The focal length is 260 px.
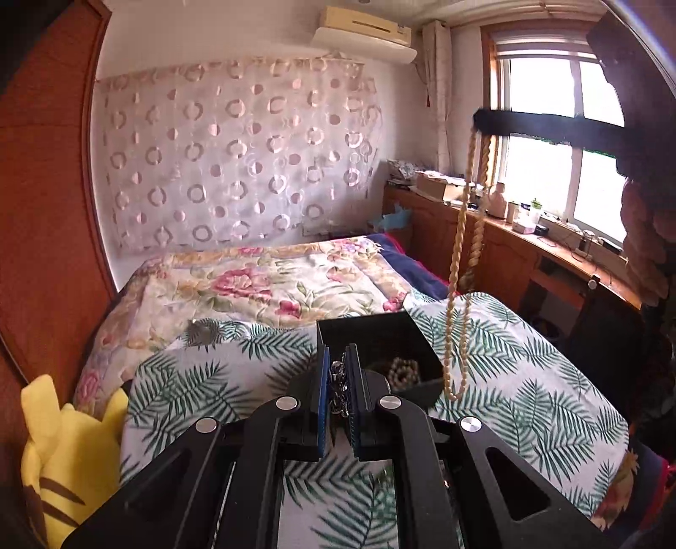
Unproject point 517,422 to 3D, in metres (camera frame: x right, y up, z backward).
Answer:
(0.233, -0.176, -0.243)

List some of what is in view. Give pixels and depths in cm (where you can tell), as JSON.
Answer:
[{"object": "bead necklace", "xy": [455, 271]}, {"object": "silver chain", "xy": [338, 391]}, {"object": "bed", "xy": [549, 380], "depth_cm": 29.5}, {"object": "black box", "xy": [380, 334], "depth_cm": 35.9}]

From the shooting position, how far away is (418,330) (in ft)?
1.076

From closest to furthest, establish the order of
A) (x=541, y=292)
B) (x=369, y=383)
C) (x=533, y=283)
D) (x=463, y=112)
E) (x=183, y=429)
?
(x=369, y=383), (x=183, y=429), (x=533, y=283), (x=541, y=292), (x=463, y=112)

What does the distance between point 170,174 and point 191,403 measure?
1.919m

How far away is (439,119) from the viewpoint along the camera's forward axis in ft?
5.698

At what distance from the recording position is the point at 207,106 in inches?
54.15

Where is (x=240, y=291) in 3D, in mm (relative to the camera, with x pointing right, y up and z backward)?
(-398, -15, -1018)

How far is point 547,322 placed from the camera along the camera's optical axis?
4.361 ft

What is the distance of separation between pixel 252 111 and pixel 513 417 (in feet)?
7.030

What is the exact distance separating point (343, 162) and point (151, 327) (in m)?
1.864

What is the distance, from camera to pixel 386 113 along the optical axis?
6.218 feet

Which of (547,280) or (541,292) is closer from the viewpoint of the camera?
(547,280)

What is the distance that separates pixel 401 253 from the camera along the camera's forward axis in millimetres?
1422

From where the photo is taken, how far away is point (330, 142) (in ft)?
6.121

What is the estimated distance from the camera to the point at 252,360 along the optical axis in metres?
0.340

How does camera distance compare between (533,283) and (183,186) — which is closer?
(533,283)

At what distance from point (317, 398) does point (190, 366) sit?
31.9cm
